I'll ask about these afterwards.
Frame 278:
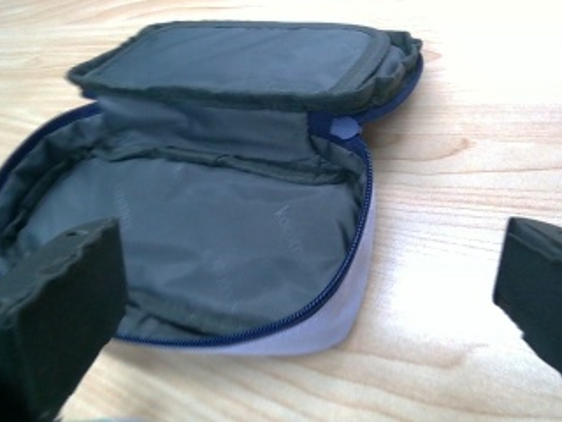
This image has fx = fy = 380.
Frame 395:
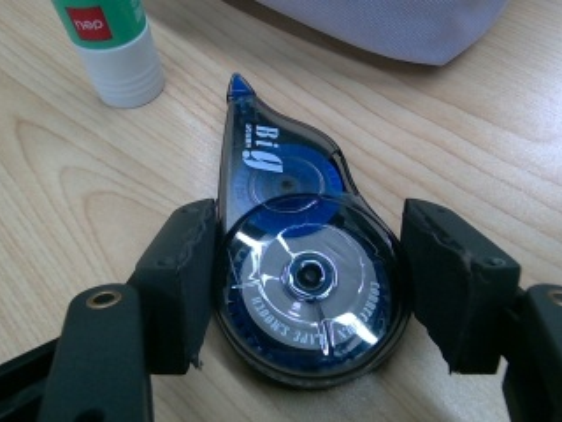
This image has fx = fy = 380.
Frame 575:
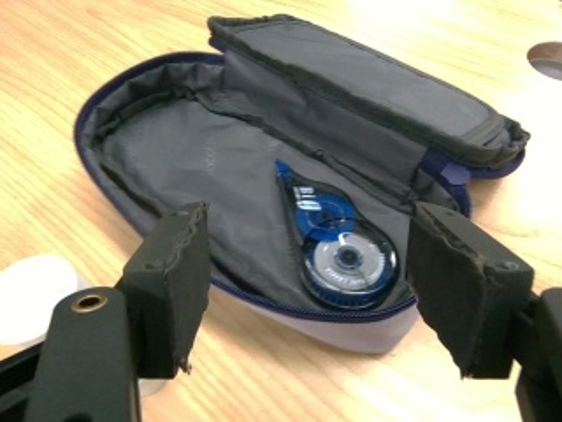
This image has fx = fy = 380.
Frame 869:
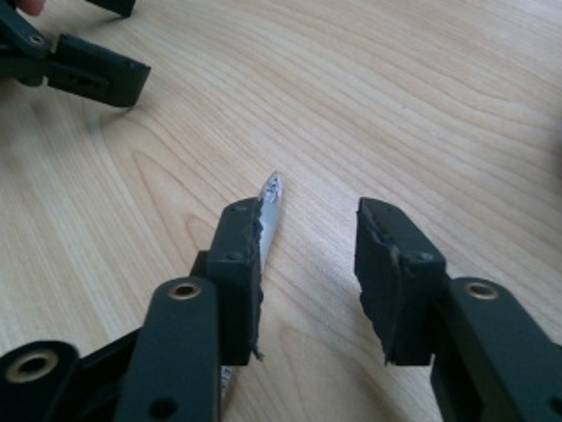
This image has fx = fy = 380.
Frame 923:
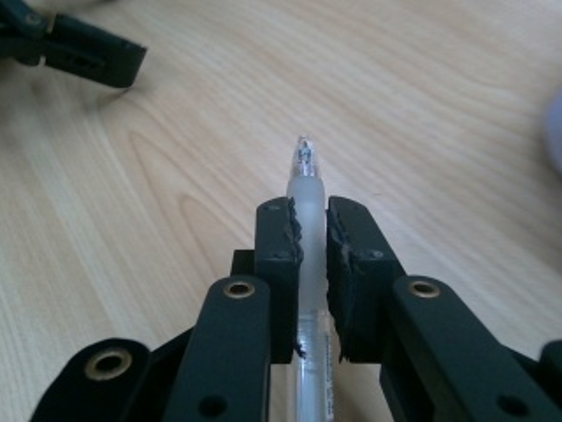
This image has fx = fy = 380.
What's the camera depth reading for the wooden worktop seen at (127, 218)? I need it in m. 0.154 meters
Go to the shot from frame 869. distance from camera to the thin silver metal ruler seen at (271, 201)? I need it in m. 0.139 meters
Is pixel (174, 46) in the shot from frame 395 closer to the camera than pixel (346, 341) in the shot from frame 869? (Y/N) N
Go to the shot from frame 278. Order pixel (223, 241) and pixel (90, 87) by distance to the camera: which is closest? pixel (223, 241)
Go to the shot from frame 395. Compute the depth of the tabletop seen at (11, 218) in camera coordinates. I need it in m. 0.117 meters
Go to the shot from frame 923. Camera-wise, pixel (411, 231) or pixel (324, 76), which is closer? pixel (411, 231)
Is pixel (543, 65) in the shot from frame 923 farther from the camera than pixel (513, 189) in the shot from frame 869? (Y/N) Y
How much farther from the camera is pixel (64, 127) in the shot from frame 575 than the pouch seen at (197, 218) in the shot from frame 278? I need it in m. 0.068 meters
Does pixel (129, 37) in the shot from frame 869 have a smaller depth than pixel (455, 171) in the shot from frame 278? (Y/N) N
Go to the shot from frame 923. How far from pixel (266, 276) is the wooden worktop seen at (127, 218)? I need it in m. 0.098 meters
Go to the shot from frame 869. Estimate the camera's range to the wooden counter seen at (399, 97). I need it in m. 0.167 meters
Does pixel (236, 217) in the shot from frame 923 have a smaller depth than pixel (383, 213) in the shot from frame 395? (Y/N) N
